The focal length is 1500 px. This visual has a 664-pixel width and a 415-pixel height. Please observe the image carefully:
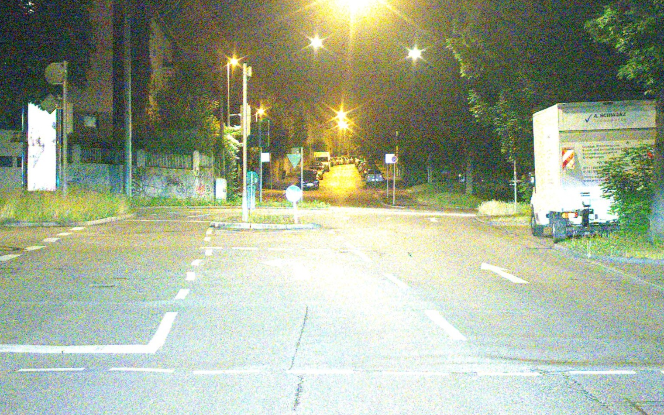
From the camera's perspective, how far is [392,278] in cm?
2160

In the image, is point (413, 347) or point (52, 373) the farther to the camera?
point (413, 347)

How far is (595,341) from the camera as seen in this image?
45.9ft

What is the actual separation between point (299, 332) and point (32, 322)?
9.01 ft

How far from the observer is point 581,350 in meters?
13.3

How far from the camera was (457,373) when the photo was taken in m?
11.6

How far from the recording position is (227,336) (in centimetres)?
1429

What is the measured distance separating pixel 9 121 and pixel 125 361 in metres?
43.8

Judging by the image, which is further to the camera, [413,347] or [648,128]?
[648,128]

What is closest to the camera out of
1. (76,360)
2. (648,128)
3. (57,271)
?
(76,360)

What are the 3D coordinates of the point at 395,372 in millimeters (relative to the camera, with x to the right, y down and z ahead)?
(500, 1281, 11710)

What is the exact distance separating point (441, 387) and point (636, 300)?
832cm

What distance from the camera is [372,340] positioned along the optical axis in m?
14.0

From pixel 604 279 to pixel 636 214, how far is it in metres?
7.21

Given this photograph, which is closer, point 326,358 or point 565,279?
point 326,358

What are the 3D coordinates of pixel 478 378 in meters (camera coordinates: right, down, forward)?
(1.12, 1.30, 11.42)

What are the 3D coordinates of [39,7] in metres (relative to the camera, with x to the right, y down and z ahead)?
(-9.78, -6.65, 50.14)

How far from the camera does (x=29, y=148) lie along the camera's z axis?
6449 centimetres

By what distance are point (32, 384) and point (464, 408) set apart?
324 centimetres

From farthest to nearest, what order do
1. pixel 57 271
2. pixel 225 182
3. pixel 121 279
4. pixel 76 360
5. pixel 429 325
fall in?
pixel 225 182
pixel 57 271
pixel 121 279
pixel 429 325
pixel 76 360

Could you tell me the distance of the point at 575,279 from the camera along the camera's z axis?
22.4m

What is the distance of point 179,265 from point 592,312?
27.7ft

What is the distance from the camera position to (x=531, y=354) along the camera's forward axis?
12.7m
